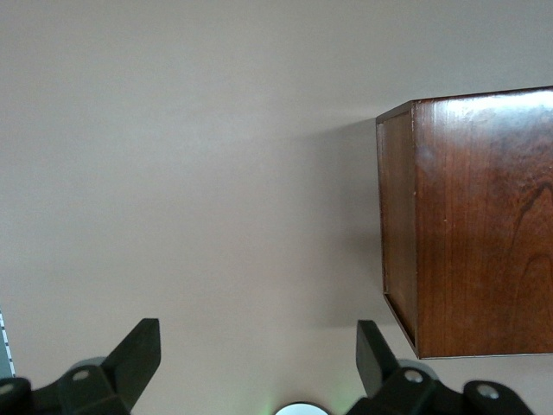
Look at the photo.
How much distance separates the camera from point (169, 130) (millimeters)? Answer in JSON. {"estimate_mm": 636}
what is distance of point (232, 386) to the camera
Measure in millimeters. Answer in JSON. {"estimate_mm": 717}
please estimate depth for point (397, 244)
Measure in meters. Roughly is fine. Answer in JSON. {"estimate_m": 0.52}
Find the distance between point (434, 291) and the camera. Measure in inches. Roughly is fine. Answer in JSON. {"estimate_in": 17}
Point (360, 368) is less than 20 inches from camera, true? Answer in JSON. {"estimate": true}
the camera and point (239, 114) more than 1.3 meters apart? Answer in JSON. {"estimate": false}
